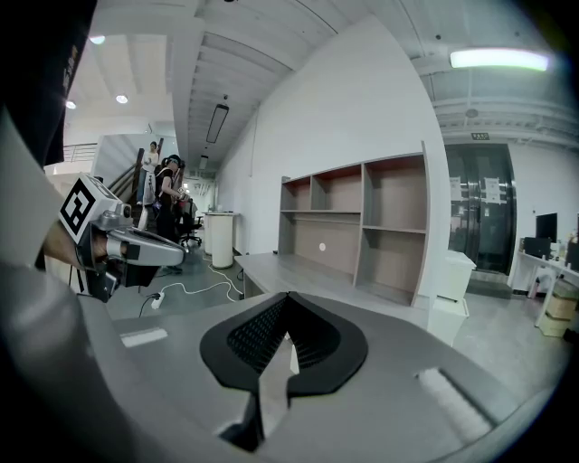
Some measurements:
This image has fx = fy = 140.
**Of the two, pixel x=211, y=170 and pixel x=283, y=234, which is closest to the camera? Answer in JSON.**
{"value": "pixel x=283, y=234"}

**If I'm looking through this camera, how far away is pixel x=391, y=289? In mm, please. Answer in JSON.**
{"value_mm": 484}

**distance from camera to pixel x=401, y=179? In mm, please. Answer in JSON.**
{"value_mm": 483}

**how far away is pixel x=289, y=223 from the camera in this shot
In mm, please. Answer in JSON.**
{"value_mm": 1050}

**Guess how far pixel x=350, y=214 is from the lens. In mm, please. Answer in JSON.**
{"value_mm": 686}

